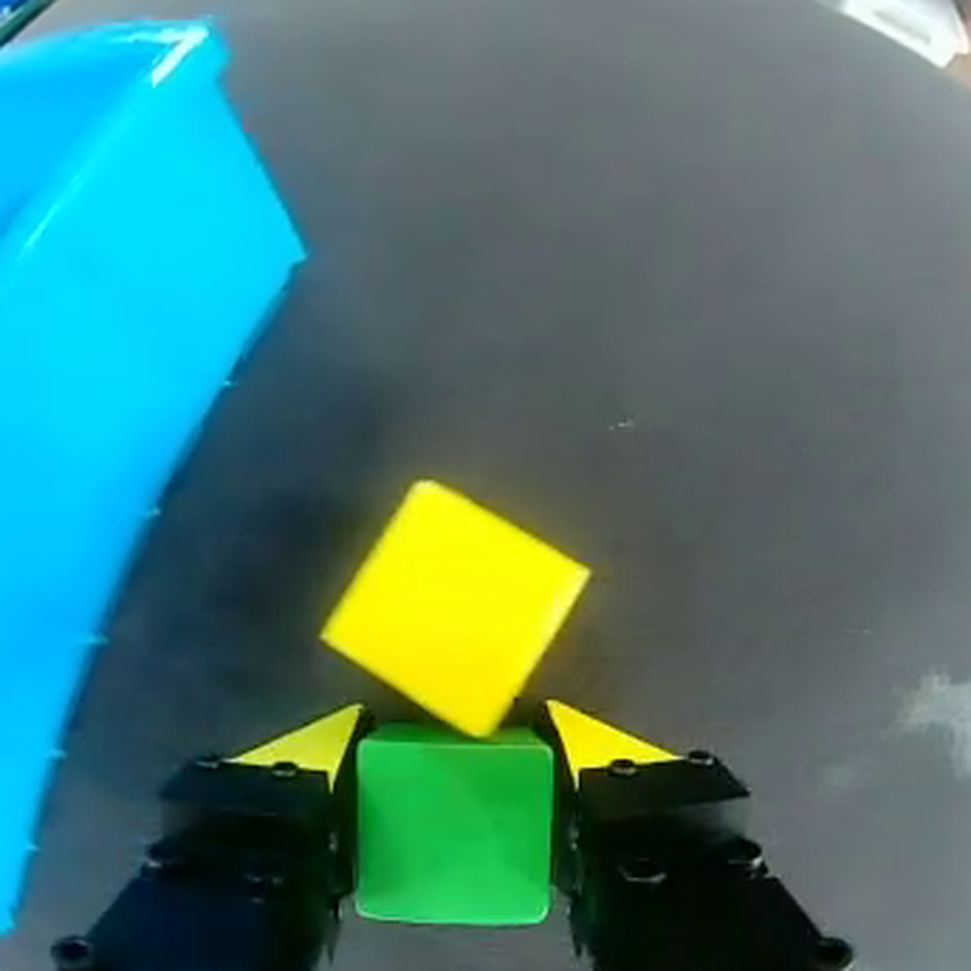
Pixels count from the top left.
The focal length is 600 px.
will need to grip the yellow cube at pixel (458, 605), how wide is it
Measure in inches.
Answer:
1.2 inches
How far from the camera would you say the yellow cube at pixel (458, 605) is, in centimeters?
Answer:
8.5 centimeters
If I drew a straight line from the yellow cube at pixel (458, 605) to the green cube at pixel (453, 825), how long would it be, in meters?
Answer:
0.037 meters
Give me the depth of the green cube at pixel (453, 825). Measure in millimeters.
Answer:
86 millimeters
